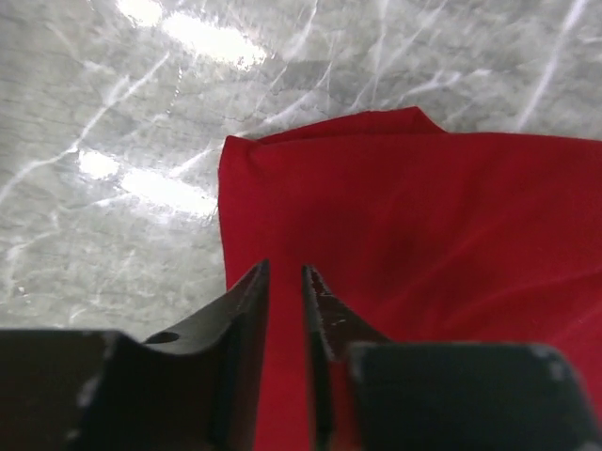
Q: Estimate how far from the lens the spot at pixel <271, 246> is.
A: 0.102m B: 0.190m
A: B
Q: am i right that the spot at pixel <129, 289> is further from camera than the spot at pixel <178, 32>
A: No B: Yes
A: B
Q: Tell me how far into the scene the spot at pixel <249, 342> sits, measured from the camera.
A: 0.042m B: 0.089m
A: B
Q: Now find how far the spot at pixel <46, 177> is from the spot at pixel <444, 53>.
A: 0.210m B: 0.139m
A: A
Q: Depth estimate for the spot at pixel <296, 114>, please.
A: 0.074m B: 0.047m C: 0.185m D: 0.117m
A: C
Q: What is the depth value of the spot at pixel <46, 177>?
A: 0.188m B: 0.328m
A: A
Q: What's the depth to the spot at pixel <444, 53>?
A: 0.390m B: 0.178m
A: B
